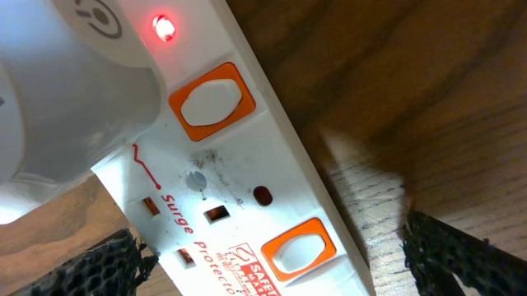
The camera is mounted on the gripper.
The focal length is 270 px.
the red lamp in-plane gripper correction:
Left by 0.025 m, up by 0.071 m
the strip in-plane gripper correction:
Left by 0.006 m, up by 0.027 m
the white adapter in-plane gripper correction:
Left by 0.035 m, up by 0.060 m
